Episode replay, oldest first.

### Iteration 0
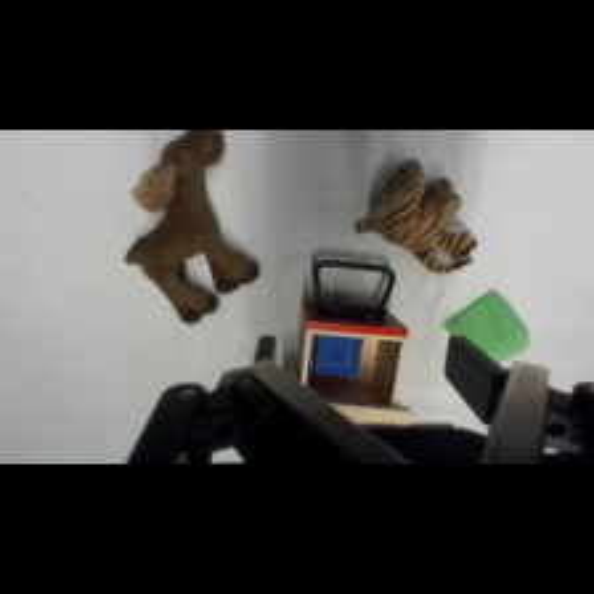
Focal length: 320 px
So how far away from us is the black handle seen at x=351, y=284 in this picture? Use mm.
438


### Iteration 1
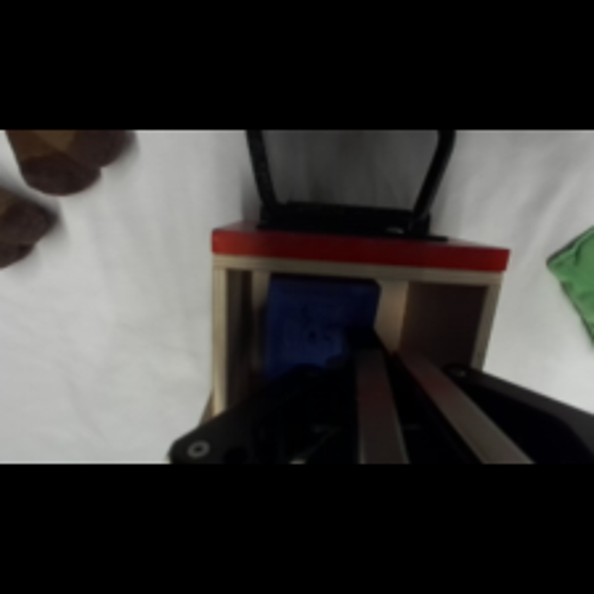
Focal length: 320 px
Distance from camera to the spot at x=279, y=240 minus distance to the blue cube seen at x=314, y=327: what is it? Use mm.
-38

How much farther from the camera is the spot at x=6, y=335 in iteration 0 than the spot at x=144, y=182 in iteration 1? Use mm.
258

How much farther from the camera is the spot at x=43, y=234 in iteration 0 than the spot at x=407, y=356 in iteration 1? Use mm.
294

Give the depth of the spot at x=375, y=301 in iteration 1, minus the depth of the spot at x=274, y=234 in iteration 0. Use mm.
-258

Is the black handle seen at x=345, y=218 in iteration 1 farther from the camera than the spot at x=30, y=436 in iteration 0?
no

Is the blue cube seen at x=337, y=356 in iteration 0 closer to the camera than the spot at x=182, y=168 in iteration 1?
no

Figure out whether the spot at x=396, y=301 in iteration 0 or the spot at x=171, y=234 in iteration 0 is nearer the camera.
spot at x=171, y=234 in iteration 0

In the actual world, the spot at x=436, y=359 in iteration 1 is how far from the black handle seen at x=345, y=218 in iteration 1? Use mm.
90

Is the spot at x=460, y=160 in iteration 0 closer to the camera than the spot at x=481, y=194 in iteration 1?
no

